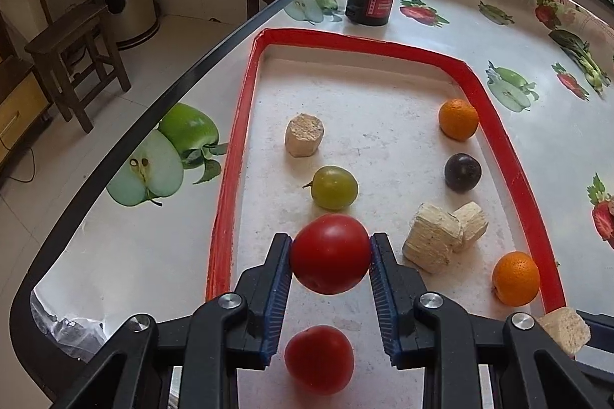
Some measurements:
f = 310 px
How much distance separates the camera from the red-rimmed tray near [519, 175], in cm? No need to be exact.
20 centimetres
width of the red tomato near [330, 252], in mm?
32 millimetres
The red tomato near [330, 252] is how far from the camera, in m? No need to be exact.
0.11 metres
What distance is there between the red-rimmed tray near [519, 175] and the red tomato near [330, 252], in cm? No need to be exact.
18 centimetres
